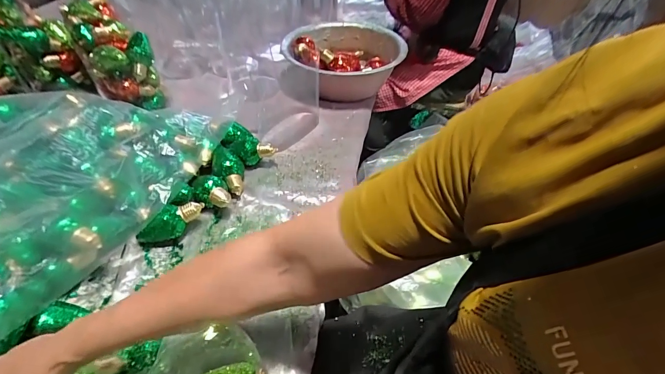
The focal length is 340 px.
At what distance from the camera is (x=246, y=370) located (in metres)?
0.33

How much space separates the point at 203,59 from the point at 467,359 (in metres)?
0.99

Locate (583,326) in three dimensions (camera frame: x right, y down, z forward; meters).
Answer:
(0.102, 0.057, 0.140)

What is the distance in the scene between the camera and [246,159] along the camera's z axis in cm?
62.3

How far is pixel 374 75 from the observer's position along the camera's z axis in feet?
2.50

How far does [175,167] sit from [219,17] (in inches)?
33.45

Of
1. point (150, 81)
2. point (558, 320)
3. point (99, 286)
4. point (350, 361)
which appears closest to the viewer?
point (558, 320)

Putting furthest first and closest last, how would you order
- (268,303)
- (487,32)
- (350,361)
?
1. (487,32)
2. (350,361)
3. (268,303)

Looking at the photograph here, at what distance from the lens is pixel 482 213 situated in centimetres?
19.7

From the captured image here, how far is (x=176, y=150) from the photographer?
56.3cm

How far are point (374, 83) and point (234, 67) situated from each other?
393 mm

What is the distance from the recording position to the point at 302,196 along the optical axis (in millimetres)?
595

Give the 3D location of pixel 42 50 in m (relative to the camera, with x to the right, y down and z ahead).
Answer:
(-0.612, -0.288, 0.727)

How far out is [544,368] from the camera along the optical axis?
0.15m

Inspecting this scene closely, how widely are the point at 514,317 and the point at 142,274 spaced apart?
48.1 centimetres

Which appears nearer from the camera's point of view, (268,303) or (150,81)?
(268,303)

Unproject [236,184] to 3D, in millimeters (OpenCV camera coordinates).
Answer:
(-161, -4, 577)

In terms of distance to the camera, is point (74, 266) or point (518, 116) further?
point (74, 266)

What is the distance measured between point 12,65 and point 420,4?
3.127ft

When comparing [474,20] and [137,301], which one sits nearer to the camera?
[137,301]

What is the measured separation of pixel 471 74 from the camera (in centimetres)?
114.0

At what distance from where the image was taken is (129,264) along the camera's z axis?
1.628 ft

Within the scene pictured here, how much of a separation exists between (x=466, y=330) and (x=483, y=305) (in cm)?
1.6
